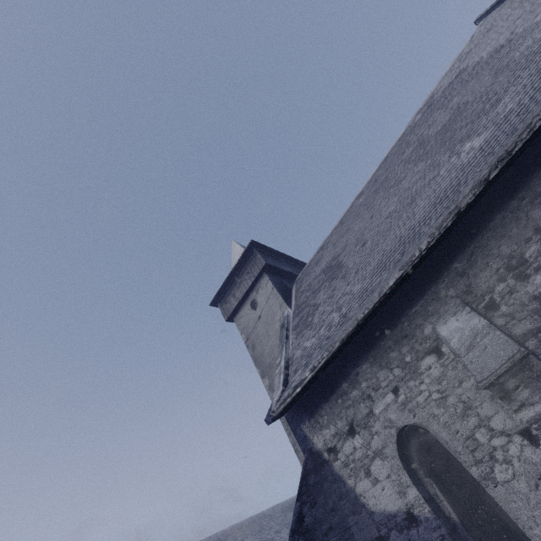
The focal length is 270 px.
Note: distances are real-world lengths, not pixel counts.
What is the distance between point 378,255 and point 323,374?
3246mm

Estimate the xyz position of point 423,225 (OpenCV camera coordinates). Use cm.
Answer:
(327, -97, 580)

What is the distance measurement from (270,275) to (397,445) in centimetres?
891

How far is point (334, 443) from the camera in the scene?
586 cm

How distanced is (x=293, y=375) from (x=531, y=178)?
6.43 meters

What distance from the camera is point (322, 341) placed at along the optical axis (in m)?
6.98

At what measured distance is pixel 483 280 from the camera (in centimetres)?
463

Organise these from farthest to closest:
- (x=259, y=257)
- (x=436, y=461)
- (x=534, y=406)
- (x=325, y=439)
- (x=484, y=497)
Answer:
(x=259, y=257)
(x=325, y=439)
(x=436, y=461)
(x=484, y=497)
(x=534, y=406)

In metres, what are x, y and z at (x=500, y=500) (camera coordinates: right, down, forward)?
(3.30, 3.29, 3.88)

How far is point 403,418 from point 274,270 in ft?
29.7

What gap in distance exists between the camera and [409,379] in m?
5.10

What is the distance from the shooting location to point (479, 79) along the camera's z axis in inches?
291

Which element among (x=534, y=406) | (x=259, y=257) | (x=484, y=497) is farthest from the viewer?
(x=259, y=257)

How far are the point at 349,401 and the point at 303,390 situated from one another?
1.07m

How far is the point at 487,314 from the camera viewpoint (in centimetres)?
449

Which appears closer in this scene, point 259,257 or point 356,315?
point 356,315

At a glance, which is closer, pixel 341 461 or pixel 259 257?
pixel 341 461

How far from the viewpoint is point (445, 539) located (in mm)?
4199

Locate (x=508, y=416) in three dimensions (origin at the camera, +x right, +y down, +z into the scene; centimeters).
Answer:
(354, 217, 402)

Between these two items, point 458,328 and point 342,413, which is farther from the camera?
point 342,413

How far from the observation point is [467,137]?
6215 millimetres

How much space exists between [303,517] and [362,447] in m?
1.73

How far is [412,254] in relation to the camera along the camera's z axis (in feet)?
16.4
